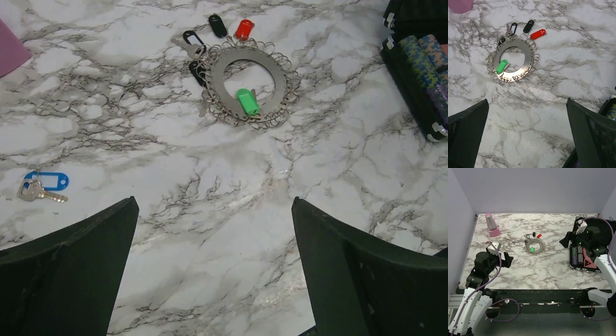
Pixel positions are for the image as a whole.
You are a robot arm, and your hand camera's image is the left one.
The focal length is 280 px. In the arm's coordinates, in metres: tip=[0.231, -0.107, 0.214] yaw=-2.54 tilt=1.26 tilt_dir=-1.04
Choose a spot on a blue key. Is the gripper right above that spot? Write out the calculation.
Blue key: at (44, 183)
Going straight down, the gripper lands at: (190, 247)
Offset right in the image ≈ -0.177 m
Offset up in the image ≈ 0.069 m
Image right, in the arm's axes = (cos(yaw), sin(yaw)) = (cos(-2.54), sin(-2.54)) = (-0.824, -0.566)
Image up, in the arm's axes = (-sin(yaw), cos(yaw)) = (0.566, -0.824)
Move = offset right * image right + offset up * image up = -0.177 * (-0.824, -0.566) + 0.069 * (0.566, -0.824) = (0.185, 0.043) m
New position = tip + move = (0.231, -0.107) + (0.185, 0.043) = (0.416, -0.064) m
Length of the move = sqrt(0.185^2 + 0.043^2) = 0.190 m
Lined up (within 0.02 m)? 0.190 >= 0.02, so no
